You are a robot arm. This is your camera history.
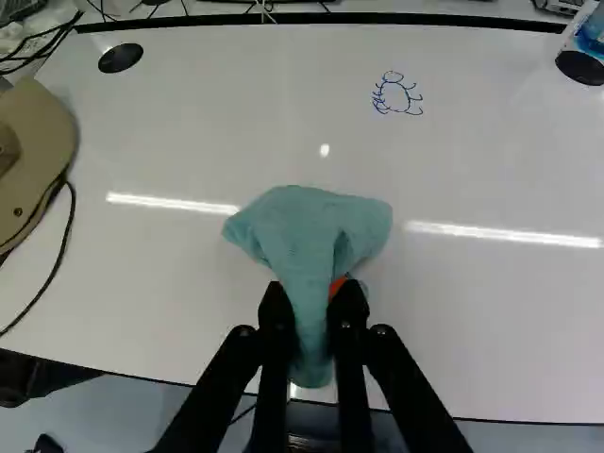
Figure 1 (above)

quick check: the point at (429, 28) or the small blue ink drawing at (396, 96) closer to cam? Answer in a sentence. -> Measured from the camera, the closer of the point at (429, 28) and the small blue ink drawing at (396, 96) is the small blue ink drawing at (396, 96).
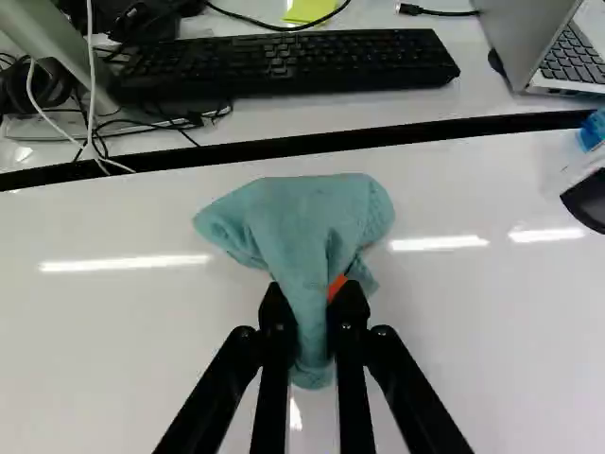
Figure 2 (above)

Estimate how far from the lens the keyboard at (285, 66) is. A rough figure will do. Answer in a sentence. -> The distance between the lens and the keyboard at (285, 66) is 0.28 m.
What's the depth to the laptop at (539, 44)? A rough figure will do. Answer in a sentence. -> The depth of the laptop at (539, 44) is 0.23 m.
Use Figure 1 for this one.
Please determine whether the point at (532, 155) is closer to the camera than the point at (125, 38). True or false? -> True
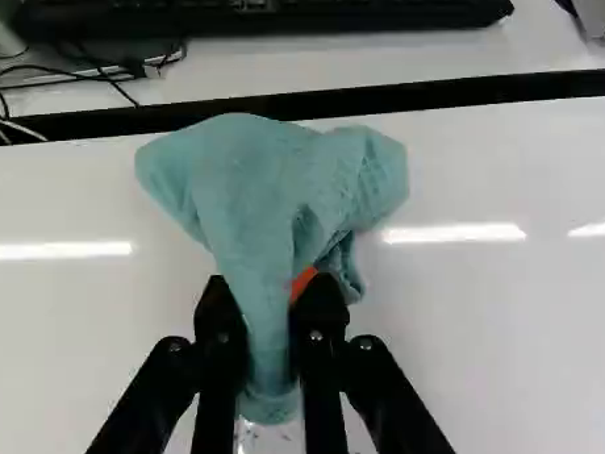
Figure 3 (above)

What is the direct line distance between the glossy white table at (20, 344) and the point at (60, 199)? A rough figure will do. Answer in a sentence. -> The straight-line distance between the glossy white table at (20, 344) and the point at (60, 199) is 0.10 m.
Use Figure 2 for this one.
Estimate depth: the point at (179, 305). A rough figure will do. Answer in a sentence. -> Relative to the camera, the point at (179, 305) sits at a depth of 0.21 m.
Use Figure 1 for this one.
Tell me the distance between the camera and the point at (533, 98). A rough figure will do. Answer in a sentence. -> By my estimate, the point at (533, 98) is 0.33 m from the camera.
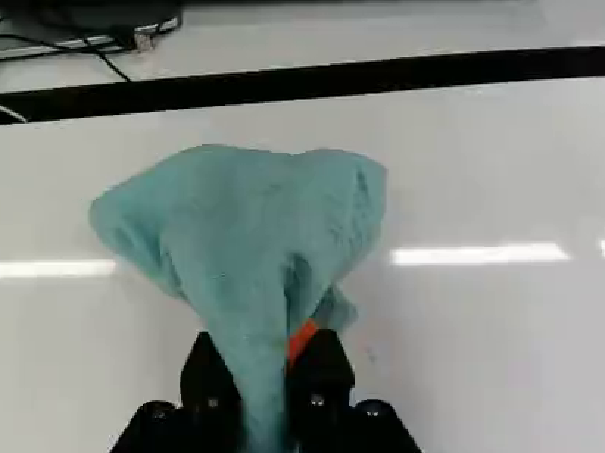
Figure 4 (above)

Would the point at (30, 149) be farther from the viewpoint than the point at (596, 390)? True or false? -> True
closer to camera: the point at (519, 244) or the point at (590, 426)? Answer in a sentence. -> Between the point at (519, 244) and the point at (590, 426), the one more in the foreground is the point at (590, 426).
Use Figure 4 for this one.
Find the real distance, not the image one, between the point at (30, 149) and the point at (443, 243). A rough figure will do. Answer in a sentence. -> The estimated distance from the point at (443, 243) to the point at (30, 149) is 0.30 m.
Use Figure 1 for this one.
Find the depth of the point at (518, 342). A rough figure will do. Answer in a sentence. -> Seen from the camera, the point at (518, 342) lies at a depth of 0.22 m.
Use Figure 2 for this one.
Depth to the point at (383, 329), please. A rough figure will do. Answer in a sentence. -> The camera sees the point at (383, 329) at a depth of 0.12 m.
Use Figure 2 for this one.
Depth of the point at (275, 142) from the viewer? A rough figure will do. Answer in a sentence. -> The distance between the lens and the point at (275, 142) is 0.28 m.
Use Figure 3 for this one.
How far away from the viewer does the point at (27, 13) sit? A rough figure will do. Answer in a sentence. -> The distance between the lens and the point at (27, 13) is 0.24 m.
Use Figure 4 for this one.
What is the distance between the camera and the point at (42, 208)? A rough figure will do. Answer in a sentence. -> Measured from the camera, the point at (42, 208) is 0.23 m away.
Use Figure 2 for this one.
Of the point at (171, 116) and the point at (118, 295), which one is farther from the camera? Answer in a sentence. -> In terms of distance to the camera, between the point at (118, 295) and the point at (171, 116) the larger belongs to the point at (171, 116).
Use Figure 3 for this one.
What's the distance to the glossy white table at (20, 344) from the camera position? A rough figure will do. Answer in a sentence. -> The glossy white table at (20, 344) is at a depth of 0.19 m.
